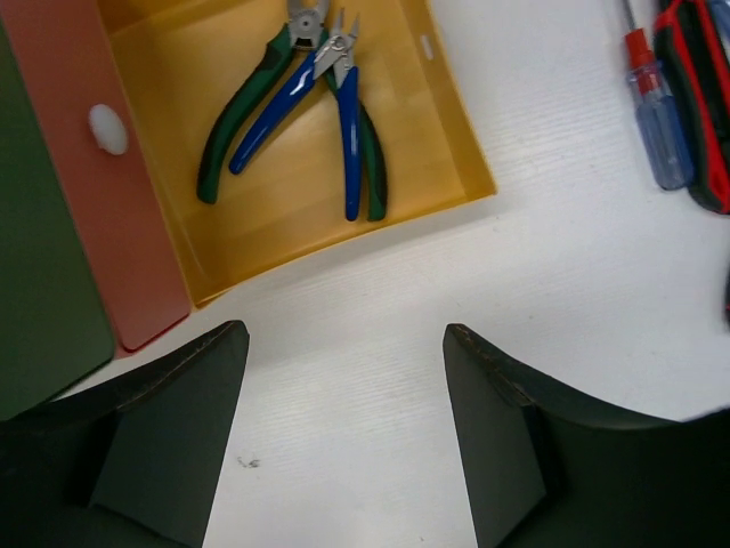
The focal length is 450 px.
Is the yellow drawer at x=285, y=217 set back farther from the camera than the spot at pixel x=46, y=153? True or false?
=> true
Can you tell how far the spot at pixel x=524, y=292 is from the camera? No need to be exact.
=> The depth is 31 centimetres.
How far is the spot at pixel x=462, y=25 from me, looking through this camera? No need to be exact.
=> Approximately 28 centimetres.
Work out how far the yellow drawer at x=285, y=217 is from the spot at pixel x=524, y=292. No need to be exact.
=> 17 centimetres or so.
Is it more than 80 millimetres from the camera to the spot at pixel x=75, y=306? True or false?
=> true
